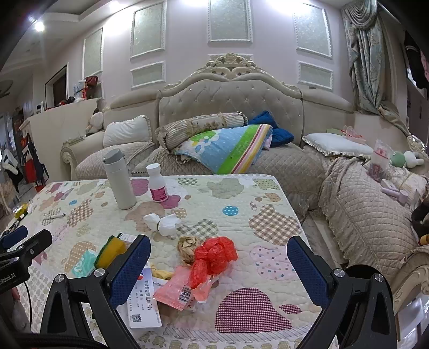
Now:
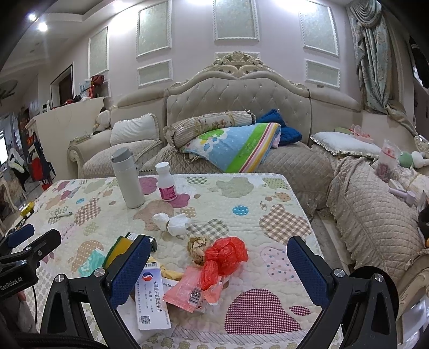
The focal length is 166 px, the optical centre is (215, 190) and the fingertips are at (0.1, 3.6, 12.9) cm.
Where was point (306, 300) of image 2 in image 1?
[296, 298]
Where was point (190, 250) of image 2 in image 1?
[180, 249]
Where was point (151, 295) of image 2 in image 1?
[141, 294]
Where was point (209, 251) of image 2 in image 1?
[198, 250]
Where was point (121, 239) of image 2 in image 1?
[112, 239]
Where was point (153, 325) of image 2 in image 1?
[144, 324]
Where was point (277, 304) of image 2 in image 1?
[267, 303]
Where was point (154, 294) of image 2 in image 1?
[144, 293]
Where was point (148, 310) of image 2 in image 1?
[139, 309]
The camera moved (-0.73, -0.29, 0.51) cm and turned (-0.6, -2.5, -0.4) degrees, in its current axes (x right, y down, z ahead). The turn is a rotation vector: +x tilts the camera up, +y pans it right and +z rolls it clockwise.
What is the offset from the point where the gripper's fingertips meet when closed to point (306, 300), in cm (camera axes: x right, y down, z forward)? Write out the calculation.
Match in image 1: (296, 298)
Lens distortion: too large to triangulate
Estimated depth ≈ 20.3 cm
Right of the camera ≈ 15.3 cm
Down from the camera ≈ 18.4 cm
From the fingertips = (right, down, depth) - fingertips = (15.3, 18.4, 20.3) - (0.1, 3.6, 12.9) = (15.2, 14.8, 7.4) cm
Between the fingers? no
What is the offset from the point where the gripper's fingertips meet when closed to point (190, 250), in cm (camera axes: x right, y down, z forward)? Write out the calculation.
Match in image 1: (180, 249)
Lens distortion: small
Without the rotation = (180, 249) rotated by (0.6, 2.5, 0.4) degrees = (187, 246)
Disparity in y = 246 - 250 = -4 px, too small to triangulate
Estimated depth ≈ 29.2 cm
Right of the camera ≈ -4.7 cm
Down from the camera ≈ 10.9 cm
From the fingertips = (right, down, depth) - fingertips = (-4.7, 10.9, 29.2) - (0.1, 3.6, 12.9) = (-4.8, 7.3, 16.3) cm
Between the fingers? no
